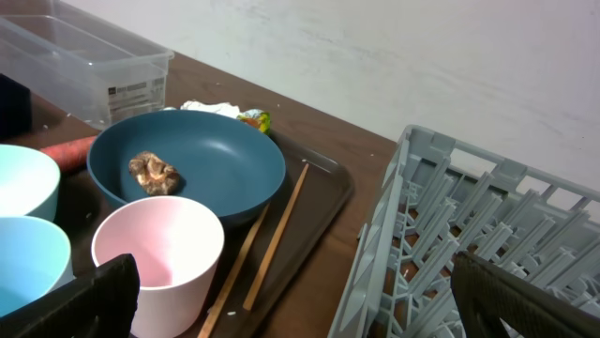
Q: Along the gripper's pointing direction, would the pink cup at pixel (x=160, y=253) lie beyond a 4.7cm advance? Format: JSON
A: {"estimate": true}
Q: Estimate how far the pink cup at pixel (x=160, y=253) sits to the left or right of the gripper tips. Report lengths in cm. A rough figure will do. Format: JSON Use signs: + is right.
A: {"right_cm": -11}
